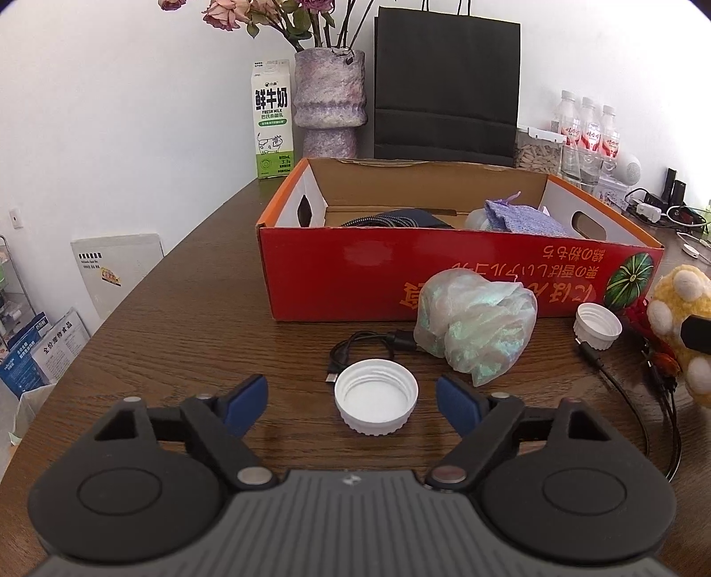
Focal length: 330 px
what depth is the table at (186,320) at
Roughly 23.3 centimetres from the viewpoint.
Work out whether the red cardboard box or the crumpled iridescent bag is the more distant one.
The red cardboard box is farther.
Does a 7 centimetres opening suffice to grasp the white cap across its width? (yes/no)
Yes.
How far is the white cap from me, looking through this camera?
Around 15.9 centimetres.
